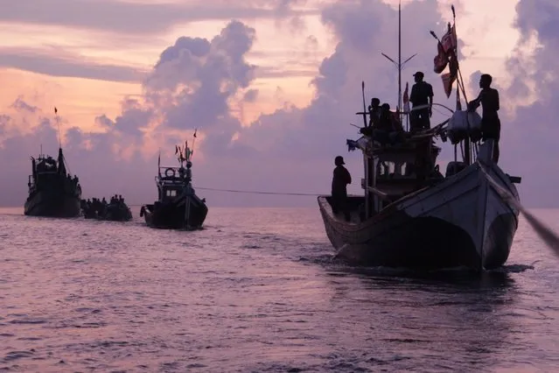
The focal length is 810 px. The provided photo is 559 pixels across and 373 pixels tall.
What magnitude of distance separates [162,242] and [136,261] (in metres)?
15.8

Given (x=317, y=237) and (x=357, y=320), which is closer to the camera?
(x=357, y=320)

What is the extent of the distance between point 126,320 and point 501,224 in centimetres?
1078

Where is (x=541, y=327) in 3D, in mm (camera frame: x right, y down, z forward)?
(4132, 2224, 12742)

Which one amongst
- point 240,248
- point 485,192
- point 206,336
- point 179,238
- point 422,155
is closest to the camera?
point 206,336

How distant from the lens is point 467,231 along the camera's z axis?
1988 cm

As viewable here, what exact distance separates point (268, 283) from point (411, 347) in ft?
33.6

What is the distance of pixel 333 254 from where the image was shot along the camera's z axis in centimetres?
3253

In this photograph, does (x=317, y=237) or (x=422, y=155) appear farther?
(x=317, y=237)

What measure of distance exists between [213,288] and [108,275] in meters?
5.30

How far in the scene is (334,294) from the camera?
17.5 metres

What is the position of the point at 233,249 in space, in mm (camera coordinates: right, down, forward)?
(-2195, 3002, 38312)

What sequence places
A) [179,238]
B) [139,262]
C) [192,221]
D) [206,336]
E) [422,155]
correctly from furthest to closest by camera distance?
[192,221], [179,238], [139,262], [422,155], [206,336]

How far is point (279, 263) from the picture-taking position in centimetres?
2875

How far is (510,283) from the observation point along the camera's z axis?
20.4m

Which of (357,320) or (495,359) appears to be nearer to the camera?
(495,359)

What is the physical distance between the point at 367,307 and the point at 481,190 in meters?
5.70

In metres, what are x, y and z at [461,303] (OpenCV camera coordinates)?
(3.55, 2.28, 15.79)

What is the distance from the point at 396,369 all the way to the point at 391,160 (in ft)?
48.8

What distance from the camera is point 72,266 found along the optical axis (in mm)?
27203

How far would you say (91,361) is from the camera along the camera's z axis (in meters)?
10.2

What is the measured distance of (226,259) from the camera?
3111 cm

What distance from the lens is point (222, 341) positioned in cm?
1158
